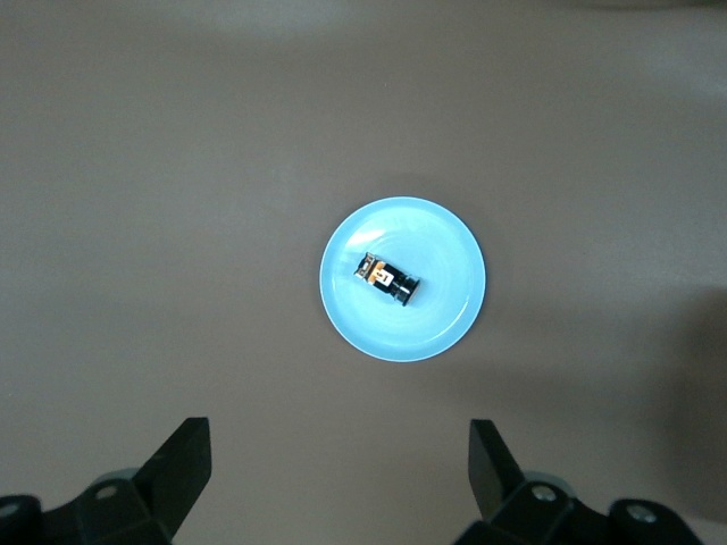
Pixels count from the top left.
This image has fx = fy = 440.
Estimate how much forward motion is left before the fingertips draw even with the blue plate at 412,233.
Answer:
349 mm.
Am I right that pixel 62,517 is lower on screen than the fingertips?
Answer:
Yes.
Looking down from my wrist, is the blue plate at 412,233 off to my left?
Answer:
No.
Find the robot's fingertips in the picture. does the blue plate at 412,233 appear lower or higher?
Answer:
Higher.
